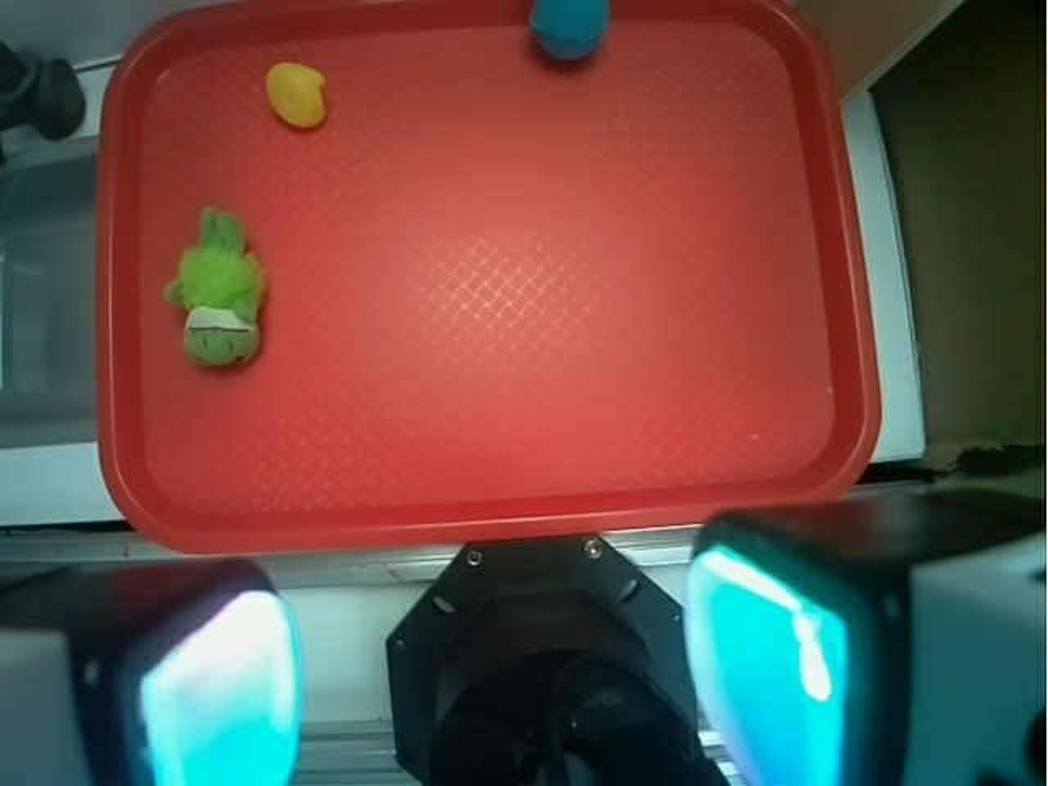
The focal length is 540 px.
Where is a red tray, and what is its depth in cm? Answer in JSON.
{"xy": [541, 295], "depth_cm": 28.8}
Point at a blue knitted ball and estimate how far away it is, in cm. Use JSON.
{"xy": [570, 25], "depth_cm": 26.7}
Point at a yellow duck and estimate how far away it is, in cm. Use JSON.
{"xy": [297, 94], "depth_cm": 27.3}
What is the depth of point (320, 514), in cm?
27.4
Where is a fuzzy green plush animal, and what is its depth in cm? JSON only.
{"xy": [218, 305], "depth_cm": 25.5}
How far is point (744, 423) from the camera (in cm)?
28.5
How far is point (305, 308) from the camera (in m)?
0.28
